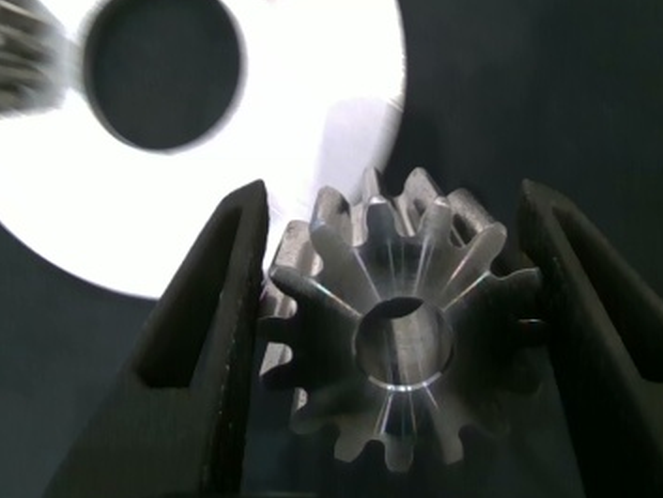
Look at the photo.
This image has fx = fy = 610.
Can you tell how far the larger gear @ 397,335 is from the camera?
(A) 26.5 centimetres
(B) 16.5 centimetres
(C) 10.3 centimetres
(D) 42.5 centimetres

(C) 10.3 centimetres

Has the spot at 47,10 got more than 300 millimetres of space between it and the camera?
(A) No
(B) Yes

(A) No

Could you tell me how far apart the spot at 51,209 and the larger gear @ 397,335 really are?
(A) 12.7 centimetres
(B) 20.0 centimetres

(A) 12.7 centimetres

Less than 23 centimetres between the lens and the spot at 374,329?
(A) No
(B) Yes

(B) Yes

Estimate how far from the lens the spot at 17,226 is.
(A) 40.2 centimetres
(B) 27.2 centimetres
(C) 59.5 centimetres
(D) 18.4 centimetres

(D) 18.4 centimetres

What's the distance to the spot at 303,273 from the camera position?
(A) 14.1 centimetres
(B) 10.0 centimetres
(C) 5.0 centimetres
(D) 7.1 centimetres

(B) 10.0 centimetres

